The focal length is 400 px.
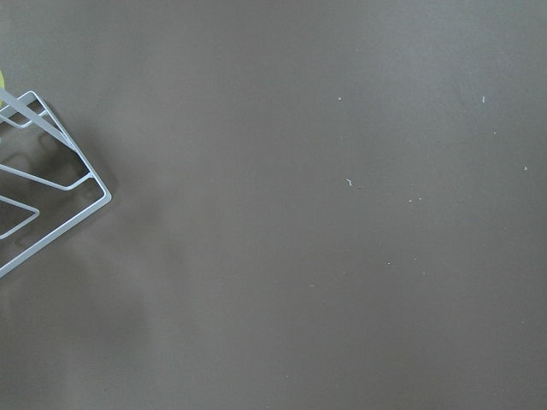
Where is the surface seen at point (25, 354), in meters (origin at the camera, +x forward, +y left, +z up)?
(0.350, 0.220, -0.131)

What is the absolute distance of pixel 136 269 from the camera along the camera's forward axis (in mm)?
366

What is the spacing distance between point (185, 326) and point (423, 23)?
39.0cm

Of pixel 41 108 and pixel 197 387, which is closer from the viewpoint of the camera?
pixel 197 387

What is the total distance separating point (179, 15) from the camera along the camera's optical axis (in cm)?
41.5

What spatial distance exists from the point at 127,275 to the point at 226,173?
131mm

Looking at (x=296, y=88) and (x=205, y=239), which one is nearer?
(x=205, y=239)

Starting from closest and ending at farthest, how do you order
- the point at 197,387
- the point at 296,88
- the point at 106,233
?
1. the point at 197,387
2. the point at 106,233
3. the point at 296,88

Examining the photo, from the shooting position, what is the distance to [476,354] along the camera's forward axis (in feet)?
1.176

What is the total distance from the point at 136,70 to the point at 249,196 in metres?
0.175

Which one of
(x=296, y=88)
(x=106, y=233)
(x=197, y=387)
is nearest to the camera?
(x=197, y=387)

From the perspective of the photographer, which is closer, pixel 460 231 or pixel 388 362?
pixel 388 362

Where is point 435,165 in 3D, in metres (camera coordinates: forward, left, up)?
(0.391, -0.159, 0.041)

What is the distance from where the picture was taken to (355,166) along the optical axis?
1.277 feet

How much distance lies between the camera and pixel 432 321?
1.191ft

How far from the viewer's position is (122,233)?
1.220 feet

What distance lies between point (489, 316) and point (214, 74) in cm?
35.2

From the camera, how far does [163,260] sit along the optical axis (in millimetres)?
368

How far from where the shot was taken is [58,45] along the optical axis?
0.406 metres

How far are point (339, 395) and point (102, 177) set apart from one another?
0.976ft

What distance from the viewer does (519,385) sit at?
13.94 inches

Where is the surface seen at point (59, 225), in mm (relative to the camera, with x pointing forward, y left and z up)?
(370, 200, -17)

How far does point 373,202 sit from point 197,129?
0.608 ft
